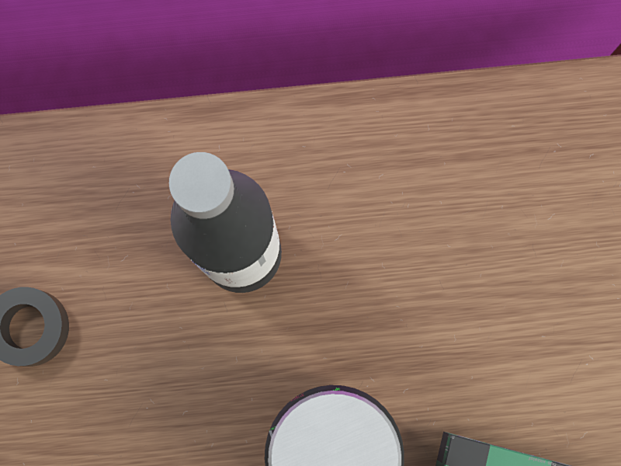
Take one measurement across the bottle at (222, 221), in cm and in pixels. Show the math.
Actual span: about 5.8 cm
Opposite edges: (188, 256), (259, 186)
Span in the image = sqrt((259 - 188)^2 + (256 - 186)^2) = 100 px
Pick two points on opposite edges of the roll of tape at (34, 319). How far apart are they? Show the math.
Actual span: about 5.5 cm
Opposite edges: (34, 288), (34, 365)
Span in the image = 365 - 288 = 77 px
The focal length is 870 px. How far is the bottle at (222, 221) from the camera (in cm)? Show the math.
Depth = focal length * actual span / span in the image = 870 * 5.8 / 100 = 50.5 cm
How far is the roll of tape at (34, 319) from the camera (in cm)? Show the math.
Depth = focal length * actual span / span in the image = 870 * 5.5 / 77 = 62.1 cm
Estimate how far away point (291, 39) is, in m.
0.858
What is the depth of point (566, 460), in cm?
62.3
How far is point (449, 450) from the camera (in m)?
0.586
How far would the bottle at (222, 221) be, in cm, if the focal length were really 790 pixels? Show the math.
Depth = focal length * actual span / span in the image = 790 * 5.8 / 100 = 45.8 cm
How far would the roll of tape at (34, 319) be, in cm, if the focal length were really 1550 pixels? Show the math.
Depth = focal length * actual span / span in the image = 1550 * 5.5 / 77 = 110.7 cm
